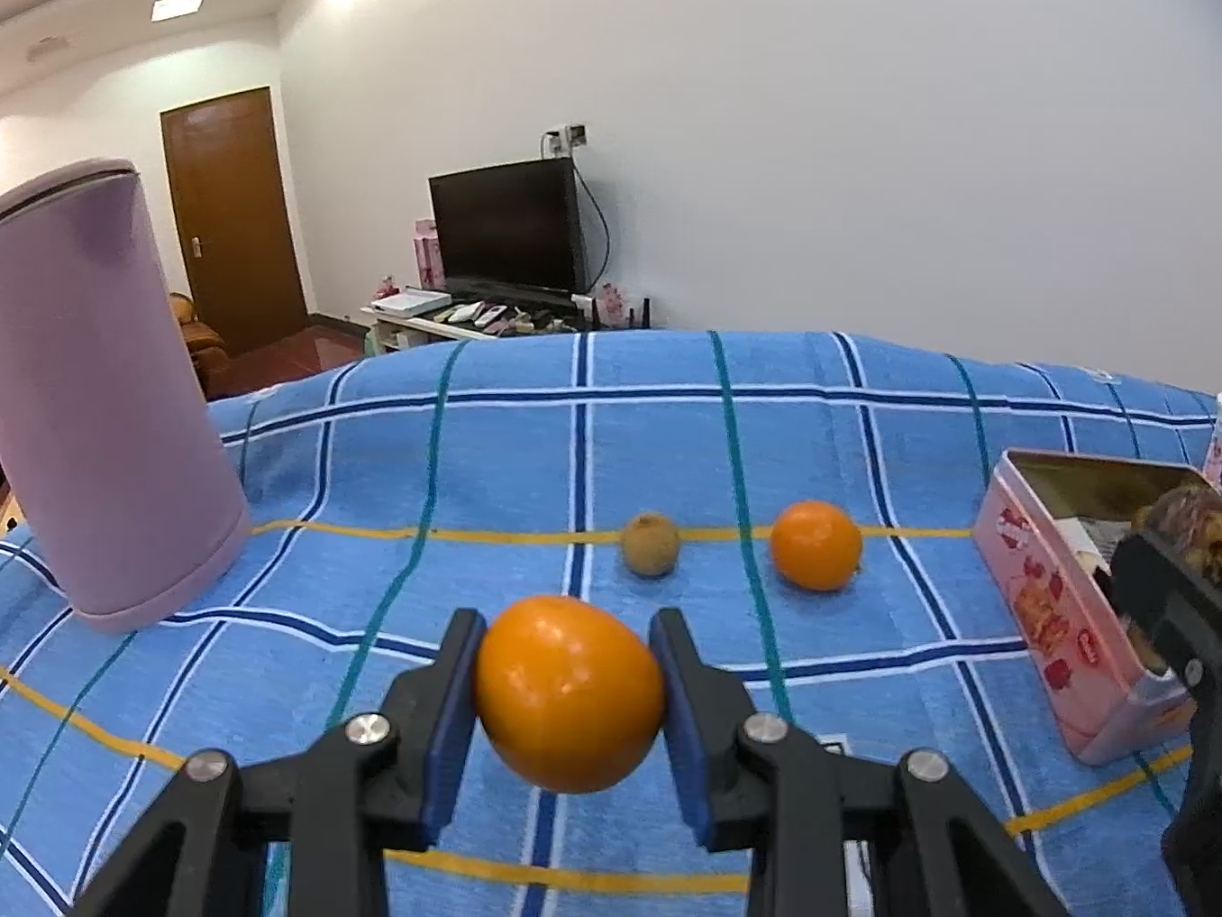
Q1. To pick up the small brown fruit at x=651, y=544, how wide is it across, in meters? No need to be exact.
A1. 0.03 m

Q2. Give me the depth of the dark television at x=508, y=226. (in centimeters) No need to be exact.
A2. 171 cm

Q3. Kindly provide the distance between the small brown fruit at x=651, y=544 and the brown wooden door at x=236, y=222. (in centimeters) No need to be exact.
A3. 434 cm

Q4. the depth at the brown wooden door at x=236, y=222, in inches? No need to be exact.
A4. 126 in

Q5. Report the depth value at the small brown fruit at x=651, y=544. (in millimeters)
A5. 231 mm

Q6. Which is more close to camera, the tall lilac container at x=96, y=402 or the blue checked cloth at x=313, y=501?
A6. the tall lilac container

